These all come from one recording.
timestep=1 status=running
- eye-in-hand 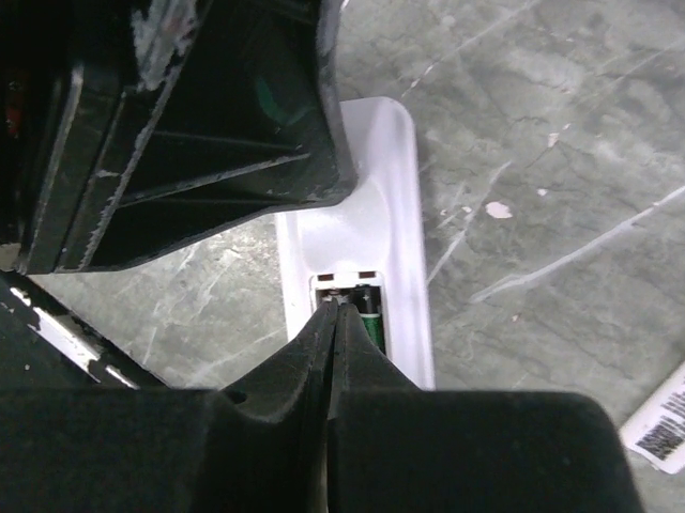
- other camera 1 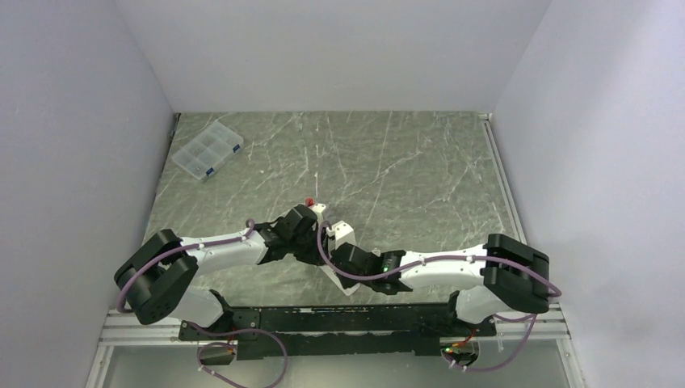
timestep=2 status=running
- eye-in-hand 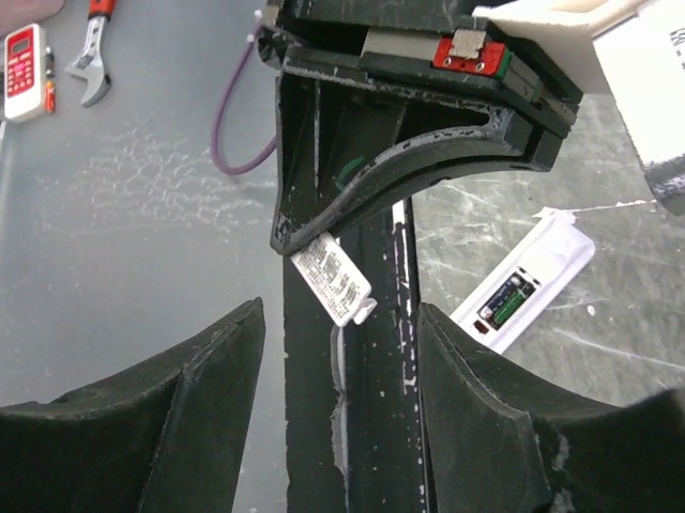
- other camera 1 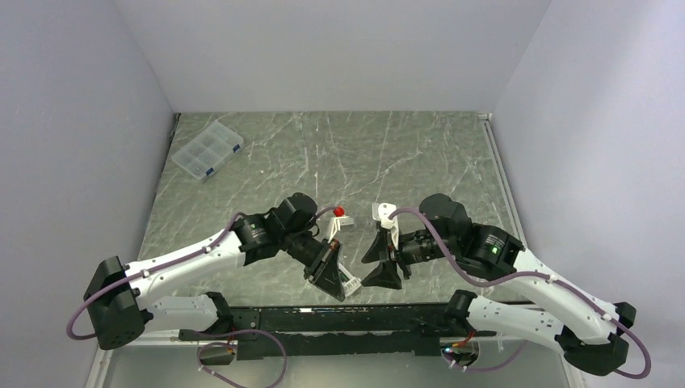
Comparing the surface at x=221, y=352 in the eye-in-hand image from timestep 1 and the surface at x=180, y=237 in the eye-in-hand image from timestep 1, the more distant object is the surface at x=221, y=352 in the eye-in-hand image from timestep 1.
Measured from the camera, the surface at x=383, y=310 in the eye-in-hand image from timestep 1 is 5.9 inches away.
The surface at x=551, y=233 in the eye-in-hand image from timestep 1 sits 6.1 inches from the camera.
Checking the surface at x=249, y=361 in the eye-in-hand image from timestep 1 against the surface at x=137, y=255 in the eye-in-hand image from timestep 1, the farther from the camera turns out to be the surface at x=249, y=361 in the eye-in-hand image from timestep 1.
